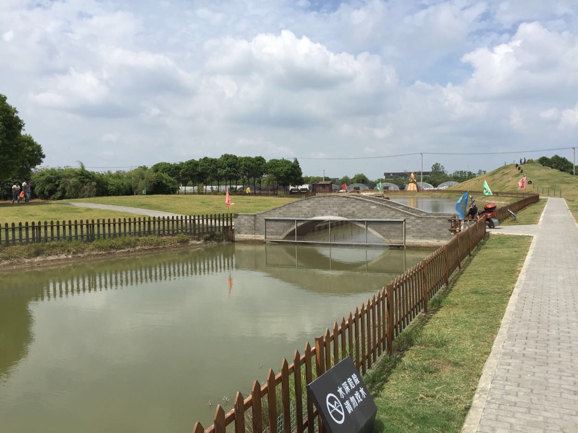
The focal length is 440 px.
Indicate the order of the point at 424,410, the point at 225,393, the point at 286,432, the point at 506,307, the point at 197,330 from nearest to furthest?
the point at 286,432 → the point at 424,410 → the point at 225,393 → the point at 506,307 → the point at 197,330

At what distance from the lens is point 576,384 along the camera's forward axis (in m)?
5.40

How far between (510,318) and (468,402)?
3513 millimetres

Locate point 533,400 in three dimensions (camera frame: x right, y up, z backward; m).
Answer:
(2.80, -2.11, -5.02)

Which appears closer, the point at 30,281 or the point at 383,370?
the point at 383,370

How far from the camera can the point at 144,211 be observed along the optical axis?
117 feet

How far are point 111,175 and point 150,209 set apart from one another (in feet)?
112

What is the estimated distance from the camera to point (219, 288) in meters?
15.7

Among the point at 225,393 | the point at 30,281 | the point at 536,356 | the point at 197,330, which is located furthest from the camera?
the point at 30,281

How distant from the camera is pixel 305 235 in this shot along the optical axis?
29516 mm

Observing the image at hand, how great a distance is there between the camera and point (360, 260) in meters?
21.6

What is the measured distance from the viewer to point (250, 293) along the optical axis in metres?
14.9

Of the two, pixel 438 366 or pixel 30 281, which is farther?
pixel 30 281

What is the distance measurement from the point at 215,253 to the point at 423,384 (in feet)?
63.4

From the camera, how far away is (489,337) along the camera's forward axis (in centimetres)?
726

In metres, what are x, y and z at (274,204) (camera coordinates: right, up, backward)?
(-1.63, 1.35, -50.09)

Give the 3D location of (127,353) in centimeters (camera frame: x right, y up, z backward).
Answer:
(-348, -295, -942)

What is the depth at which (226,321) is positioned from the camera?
450 inches

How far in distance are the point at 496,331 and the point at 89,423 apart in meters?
6.75

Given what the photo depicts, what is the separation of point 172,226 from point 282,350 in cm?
1769

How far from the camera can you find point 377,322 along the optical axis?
669cm

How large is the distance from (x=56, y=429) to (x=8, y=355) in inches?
160
